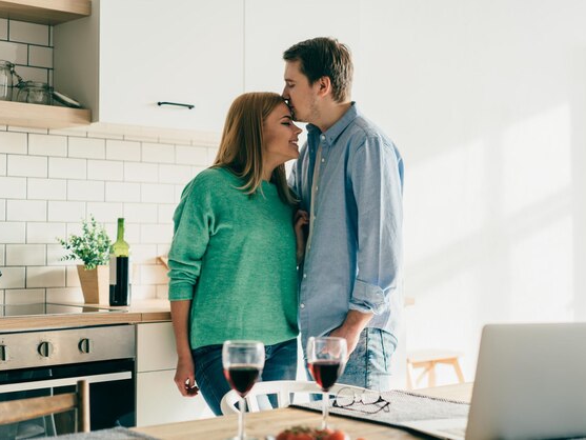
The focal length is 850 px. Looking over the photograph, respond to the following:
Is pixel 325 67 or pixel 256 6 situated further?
pixel 256 6

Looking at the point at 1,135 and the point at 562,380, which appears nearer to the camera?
the point at 562,380

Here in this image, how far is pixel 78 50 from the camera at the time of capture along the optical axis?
3249mm

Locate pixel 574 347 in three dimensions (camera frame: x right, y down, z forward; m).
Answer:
(0.49, 0.22, 1.47)

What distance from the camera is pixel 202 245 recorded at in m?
2.48

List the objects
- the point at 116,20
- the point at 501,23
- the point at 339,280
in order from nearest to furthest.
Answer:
the point at 339,280 → the point at 116,20 → the point at 501,23

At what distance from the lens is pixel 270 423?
5.32 ft

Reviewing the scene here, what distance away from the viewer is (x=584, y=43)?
17.6 ft

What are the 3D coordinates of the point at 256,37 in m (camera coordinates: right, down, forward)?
(-0.15, -0.74, 3.45)

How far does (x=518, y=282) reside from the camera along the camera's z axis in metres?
5.16

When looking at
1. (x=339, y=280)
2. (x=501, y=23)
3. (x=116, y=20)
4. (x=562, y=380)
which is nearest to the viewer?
(x=562, y=380)

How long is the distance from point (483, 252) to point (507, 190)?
42 centimetres

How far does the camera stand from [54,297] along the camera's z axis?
338 cm

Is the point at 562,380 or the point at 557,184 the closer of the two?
the point at 562,380

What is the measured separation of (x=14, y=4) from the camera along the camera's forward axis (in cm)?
311

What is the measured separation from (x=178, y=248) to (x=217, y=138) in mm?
1207

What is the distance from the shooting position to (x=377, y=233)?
95.2 inches

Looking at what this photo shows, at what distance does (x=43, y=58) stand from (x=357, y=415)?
2.32 metres

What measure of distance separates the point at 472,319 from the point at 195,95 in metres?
2.41

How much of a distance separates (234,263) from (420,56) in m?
2.66

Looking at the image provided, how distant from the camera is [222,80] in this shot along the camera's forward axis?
3384 mm

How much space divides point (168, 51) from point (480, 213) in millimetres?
2435

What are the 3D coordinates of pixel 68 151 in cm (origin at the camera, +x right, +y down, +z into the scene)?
(-90, -28, 343)
